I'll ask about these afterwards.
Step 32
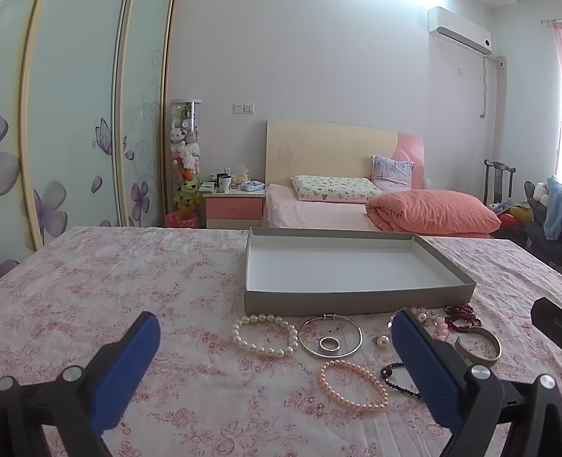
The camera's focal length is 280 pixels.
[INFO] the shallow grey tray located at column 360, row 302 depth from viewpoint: 31.2 centimetres
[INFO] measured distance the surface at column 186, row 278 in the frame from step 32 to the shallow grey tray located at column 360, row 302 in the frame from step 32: 23.6 centimetres
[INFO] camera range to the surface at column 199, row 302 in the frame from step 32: 32.8 centimetres
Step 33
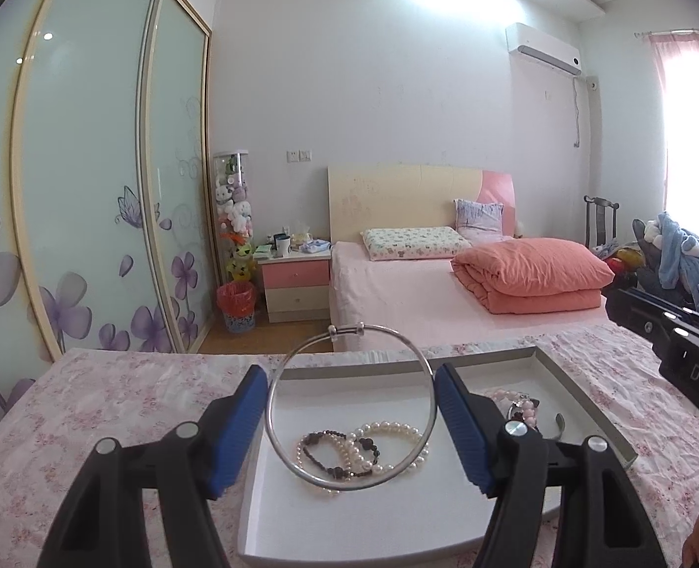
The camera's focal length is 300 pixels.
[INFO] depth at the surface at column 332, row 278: 180.2 centimetres
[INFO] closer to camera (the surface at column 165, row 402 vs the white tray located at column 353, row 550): The white tray located at column 353, row 550
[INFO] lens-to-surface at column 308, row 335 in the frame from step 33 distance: 184.7 centimetres
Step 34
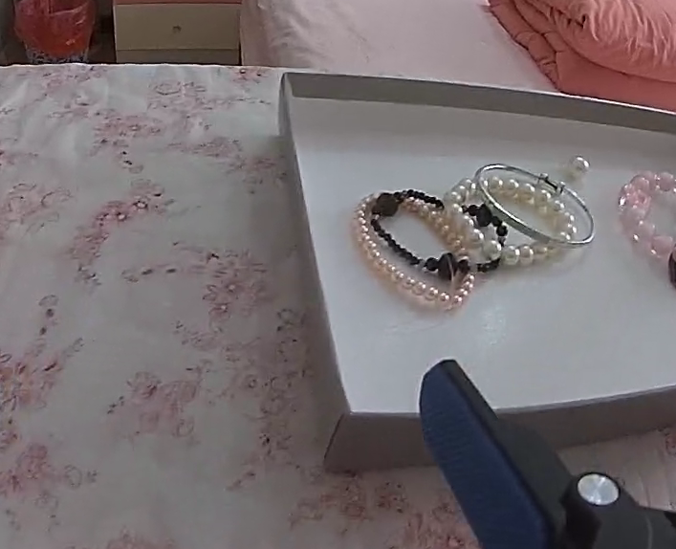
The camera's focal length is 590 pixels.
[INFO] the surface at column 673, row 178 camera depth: 32.9 centimetres
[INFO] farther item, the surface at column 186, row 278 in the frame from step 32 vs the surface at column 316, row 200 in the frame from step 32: The surface at column 316, row 200 in the frame from step 32
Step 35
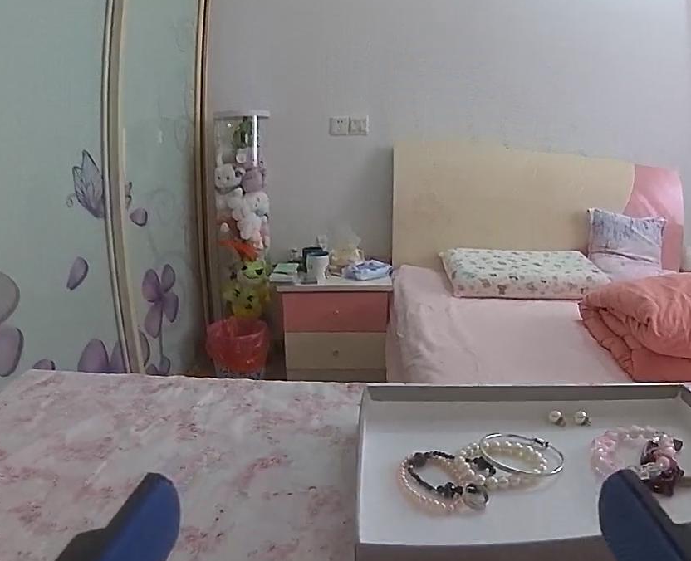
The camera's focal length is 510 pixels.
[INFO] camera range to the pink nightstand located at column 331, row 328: 208.9 centimetres
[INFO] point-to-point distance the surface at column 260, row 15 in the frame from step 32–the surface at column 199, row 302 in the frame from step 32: 249.6 centimetres
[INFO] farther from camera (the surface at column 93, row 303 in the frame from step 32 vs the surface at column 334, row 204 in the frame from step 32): The surface at column 334, row 204 in the frame from step 32
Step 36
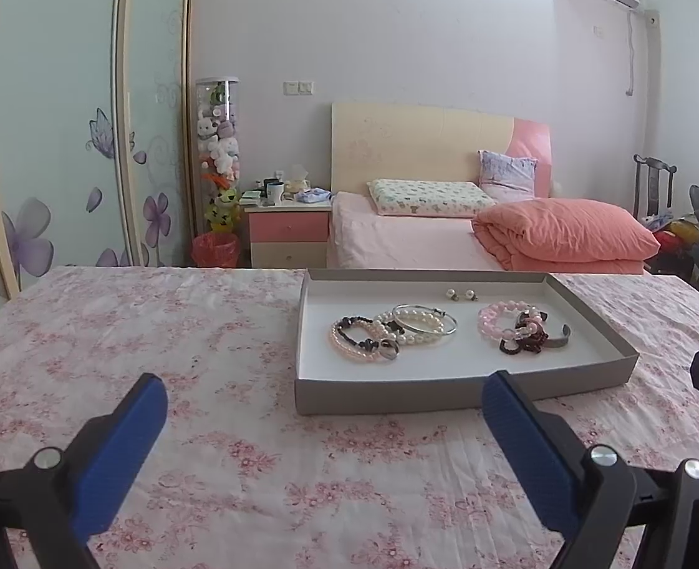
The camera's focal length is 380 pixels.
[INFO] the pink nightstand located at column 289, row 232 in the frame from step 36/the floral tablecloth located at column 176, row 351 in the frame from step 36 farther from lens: The pink nightstand
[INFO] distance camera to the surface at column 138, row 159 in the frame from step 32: 168.0 centimetres
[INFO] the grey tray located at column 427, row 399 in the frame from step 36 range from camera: 27.8 centimetres
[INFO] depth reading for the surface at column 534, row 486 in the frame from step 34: 8.3 centimetres
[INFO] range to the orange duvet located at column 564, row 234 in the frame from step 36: 119.8 centimetres
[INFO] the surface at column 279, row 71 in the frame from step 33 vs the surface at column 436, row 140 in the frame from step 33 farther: The surface at column 436, row 140 in the frame from step 33
